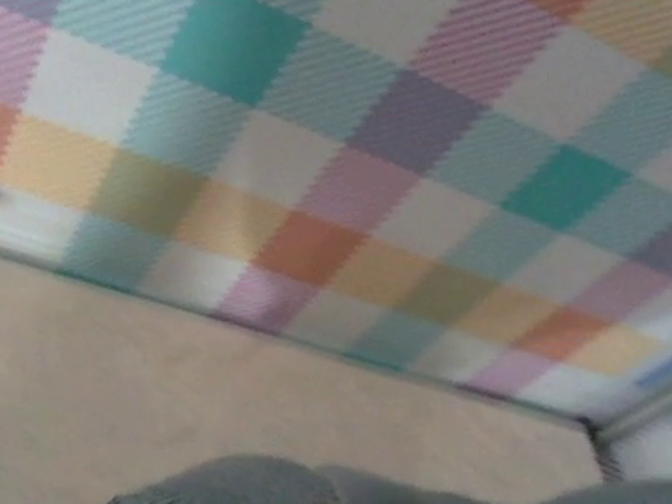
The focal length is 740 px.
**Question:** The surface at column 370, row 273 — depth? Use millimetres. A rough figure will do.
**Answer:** 780 mm

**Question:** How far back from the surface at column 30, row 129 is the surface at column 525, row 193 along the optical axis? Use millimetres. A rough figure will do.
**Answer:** 132 mm

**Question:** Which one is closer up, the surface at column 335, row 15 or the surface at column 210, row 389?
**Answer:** The surface at column 335, row 15

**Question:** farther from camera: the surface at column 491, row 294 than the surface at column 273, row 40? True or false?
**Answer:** True

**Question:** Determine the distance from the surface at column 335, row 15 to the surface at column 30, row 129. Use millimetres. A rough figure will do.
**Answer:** 267 mm

